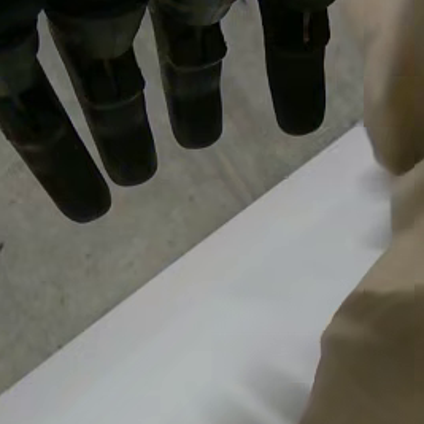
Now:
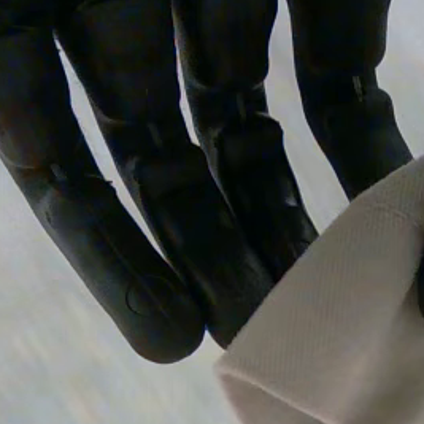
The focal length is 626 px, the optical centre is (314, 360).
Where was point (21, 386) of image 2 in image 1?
out of view
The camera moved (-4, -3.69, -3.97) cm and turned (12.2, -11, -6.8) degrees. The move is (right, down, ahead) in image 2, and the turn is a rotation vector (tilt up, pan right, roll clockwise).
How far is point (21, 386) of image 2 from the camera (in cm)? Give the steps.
Match in image 1: out of view, so can't triangulate
Depth by eye ~ 58.1 cm
